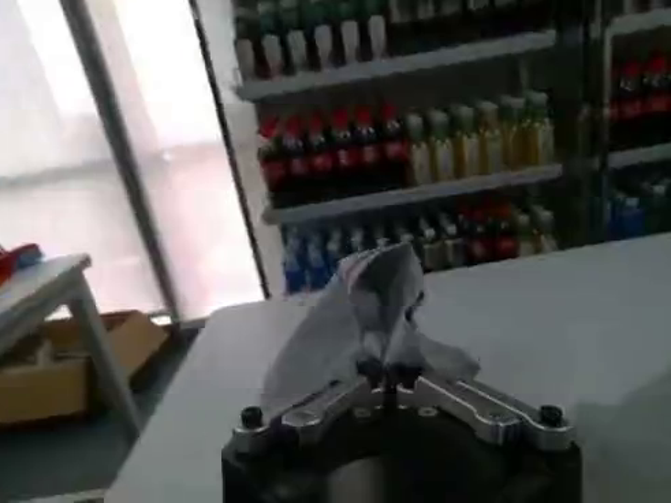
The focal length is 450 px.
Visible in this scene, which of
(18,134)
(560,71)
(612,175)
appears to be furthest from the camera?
(18,134)

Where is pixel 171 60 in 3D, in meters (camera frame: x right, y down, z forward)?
(-0.652, -0.760, 1.838)

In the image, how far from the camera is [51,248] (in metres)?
2.14

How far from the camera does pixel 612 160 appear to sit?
1267 mm

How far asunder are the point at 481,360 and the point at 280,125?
1.13 metres

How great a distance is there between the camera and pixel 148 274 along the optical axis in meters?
2.16

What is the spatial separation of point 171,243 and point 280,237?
660 millimetres

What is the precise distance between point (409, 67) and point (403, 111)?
339 mm

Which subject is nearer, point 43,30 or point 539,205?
point 539,205

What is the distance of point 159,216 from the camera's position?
2.05m

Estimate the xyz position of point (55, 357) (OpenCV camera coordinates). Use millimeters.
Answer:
(-1270, 482, 2099)

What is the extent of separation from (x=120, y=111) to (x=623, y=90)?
1.83 metres

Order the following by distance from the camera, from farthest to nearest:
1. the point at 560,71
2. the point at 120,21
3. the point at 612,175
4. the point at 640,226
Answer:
the point at 120,21 > the point at 612,175 > the point at 640,226 > the point at 560,71

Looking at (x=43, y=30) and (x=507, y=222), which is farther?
(x=43, y=30)

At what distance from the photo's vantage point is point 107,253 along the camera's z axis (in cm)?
213.8

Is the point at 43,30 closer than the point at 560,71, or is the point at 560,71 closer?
the point at 560,71

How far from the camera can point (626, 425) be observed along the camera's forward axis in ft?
1.00

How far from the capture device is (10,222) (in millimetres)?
2104

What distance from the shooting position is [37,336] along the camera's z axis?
2.19 metres

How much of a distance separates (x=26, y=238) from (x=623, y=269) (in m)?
2.38

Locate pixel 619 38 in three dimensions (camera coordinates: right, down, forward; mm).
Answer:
(944, -705, 1444)

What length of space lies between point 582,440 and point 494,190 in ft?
4.28

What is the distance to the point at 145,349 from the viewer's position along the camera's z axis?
1960mm
